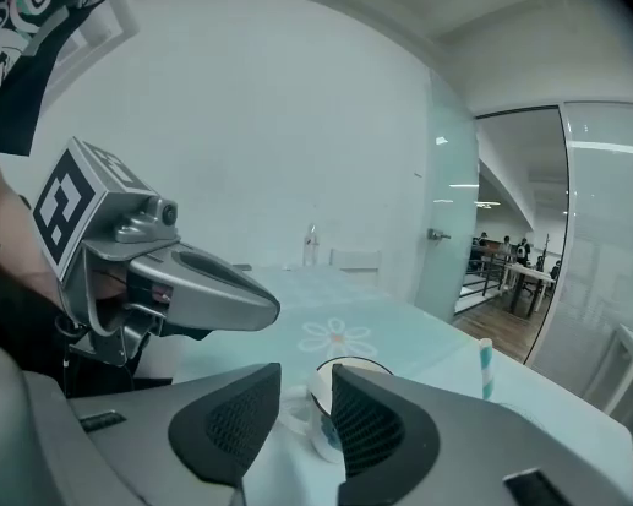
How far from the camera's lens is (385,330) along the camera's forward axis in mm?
370

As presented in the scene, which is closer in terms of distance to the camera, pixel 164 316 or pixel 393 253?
pixel 164 316

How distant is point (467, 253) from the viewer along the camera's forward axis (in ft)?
4.675

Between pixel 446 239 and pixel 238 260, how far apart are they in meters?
1.395

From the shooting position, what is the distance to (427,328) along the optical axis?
376 millimetres

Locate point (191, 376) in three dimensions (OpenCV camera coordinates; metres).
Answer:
(-0.180, 0.176, 0.198)

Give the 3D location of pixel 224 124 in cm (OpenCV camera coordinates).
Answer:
(-38.6, -56.8, 67.2)

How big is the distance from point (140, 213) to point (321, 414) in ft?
0.662

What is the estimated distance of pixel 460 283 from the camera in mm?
1483

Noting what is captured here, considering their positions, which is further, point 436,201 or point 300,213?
point 436,201

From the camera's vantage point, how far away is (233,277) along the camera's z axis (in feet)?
0.449

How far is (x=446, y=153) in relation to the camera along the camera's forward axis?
3.697ft

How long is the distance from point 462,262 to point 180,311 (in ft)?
6.249

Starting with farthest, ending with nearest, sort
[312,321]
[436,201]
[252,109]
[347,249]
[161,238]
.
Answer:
1. [436,201]
2. [347,249]
3. [252,109]
4. [312,321]
5. [161,238]

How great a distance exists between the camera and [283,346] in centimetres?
29.9

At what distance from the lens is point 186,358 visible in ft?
0.755

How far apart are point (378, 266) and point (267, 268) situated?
67.8 cm

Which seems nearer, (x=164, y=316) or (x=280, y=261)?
(x=164, y=316)

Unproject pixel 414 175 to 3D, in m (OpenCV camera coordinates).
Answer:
(0.647, -0.518, 1.125)

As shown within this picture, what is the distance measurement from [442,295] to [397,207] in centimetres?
87.2

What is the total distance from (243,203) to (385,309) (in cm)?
69.1

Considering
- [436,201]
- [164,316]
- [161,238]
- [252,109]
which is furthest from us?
[436,201]

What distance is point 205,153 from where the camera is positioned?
66.5 centimetres
